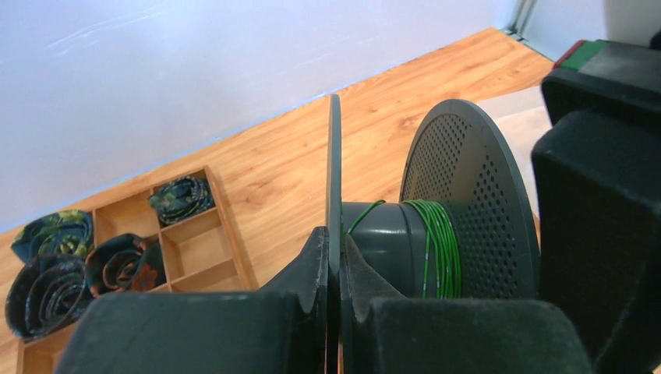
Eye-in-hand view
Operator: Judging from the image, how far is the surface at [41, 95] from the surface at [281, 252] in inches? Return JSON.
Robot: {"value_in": 14.9}
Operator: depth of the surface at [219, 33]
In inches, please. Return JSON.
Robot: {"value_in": 19.5}
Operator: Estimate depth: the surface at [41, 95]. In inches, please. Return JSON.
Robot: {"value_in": 17.2}
